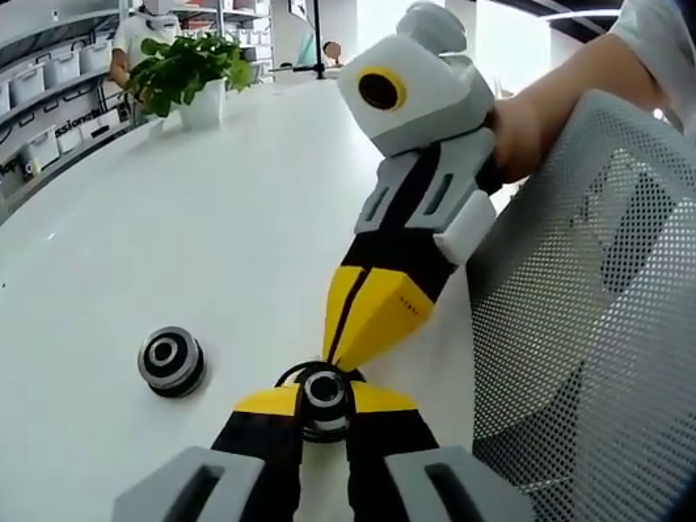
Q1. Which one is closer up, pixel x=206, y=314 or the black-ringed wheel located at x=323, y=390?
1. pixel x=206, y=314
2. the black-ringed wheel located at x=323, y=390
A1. 2. the black-ringed wheel located at x=323, y=390

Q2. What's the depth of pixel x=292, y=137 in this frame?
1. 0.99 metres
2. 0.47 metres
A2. 2. 0.47 metres

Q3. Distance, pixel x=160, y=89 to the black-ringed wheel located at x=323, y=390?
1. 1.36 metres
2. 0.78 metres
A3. 2. 0.78 metres

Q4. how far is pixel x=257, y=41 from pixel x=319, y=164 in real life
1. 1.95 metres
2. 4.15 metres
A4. 2. 4.15 metres

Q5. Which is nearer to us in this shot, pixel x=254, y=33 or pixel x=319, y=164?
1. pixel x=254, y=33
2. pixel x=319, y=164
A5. 2. pixel x=319, y=164

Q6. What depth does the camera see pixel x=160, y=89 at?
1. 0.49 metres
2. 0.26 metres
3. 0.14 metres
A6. 1. 0.49 metres

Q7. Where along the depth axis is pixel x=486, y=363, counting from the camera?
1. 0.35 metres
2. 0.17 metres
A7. 2. 0.17 metres

